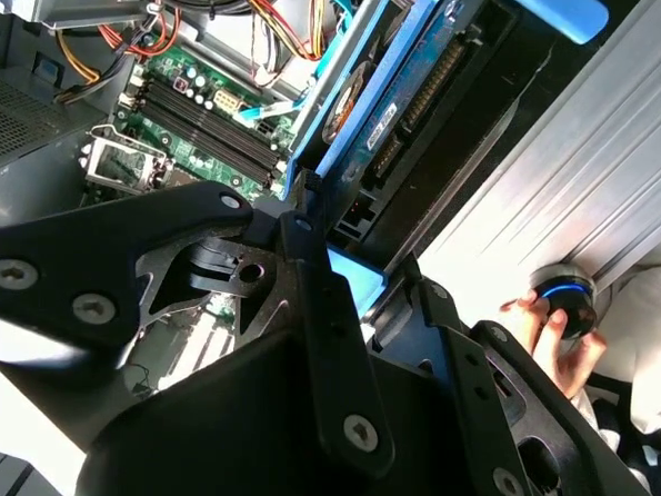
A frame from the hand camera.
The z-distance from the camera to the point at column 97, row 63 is 38.6 centimeters.
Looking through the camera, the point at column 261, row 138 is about 39.9 centimeters away.
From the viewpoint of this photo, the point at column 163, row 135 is 40.7 centimeters away.
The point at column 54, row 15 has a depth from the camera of 24.4 centimeters.
